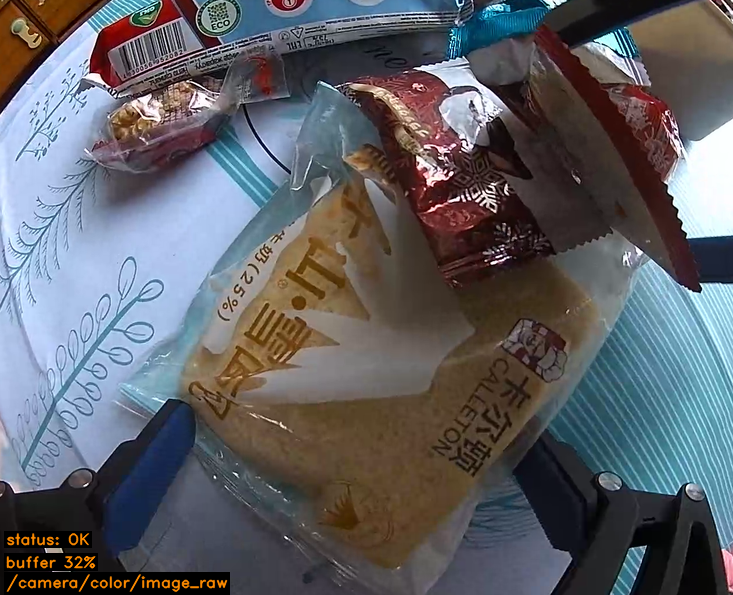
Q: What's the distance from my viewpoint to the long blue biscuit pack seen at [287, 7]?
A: 9.6 cm
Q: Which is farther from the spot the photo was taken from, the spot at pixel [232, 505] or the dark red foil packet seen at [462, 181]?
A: The spot at pixel [232, 505]
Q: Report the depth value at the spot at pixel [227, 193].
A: 13.1 cm
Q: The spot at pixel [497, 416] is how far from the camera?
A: 8.5 cm
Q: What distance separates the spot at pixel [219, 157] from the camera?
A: 13.4 cm
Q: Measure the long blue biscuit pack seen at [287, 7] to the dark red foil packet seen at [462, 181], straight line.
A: 9.4 cm
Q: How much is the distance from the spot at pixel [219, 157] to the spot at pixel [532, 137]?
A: 12.0 cm
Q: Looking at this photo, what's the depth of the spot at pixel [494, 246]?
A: 7.7 cm
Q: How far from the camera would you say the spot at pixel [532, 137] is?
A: 8.2 cm
